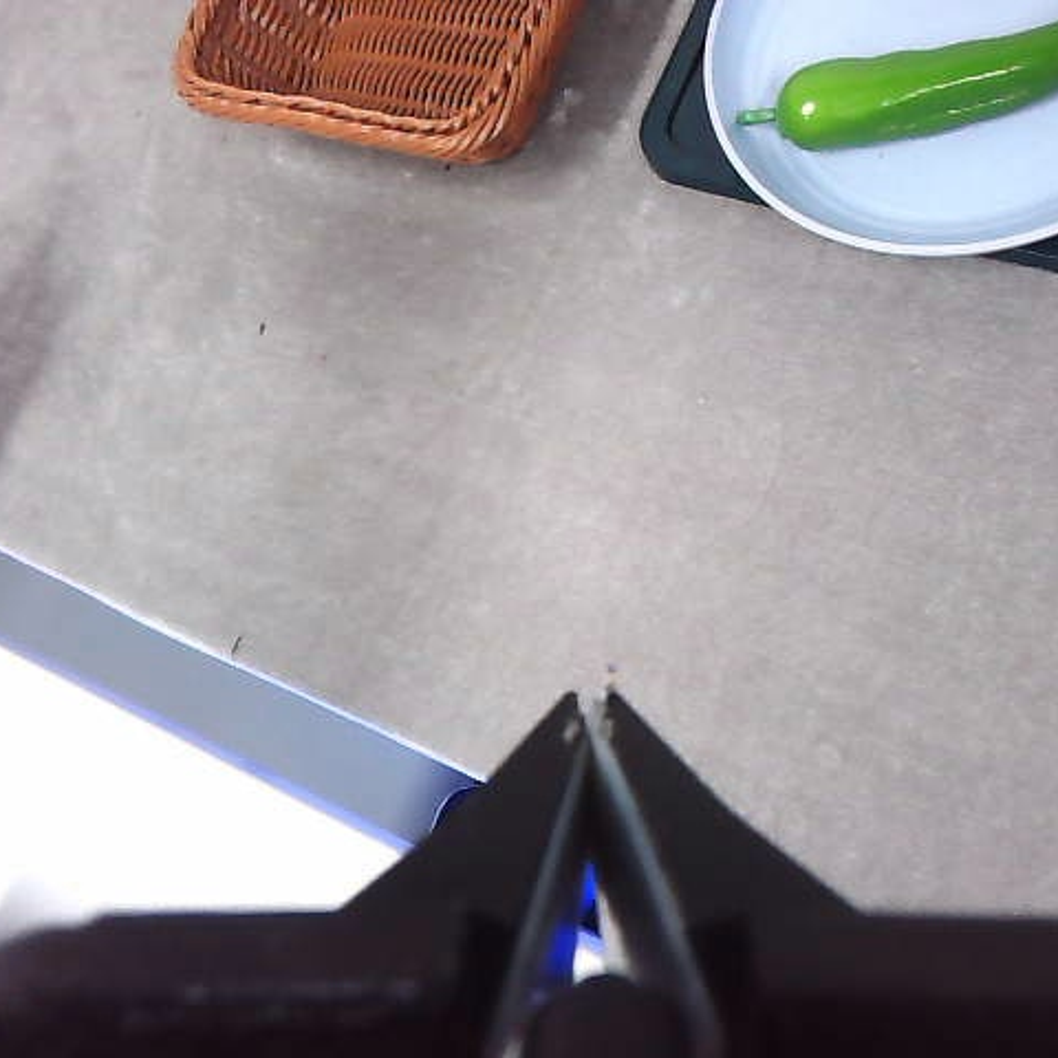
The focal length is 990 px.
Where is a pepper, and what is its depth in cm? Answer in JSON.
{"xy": [904, 93], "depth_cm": 37.0}
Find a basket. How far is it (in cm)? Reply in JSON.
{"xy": [437, 78], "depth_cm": 48.2}
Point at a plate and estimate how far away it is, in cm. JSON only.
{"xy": [1021, 177], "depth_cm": 37.5}
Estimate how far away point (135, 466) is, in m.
0.504
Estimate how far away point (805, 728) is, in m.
0.359
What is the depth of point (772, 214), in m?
0.416
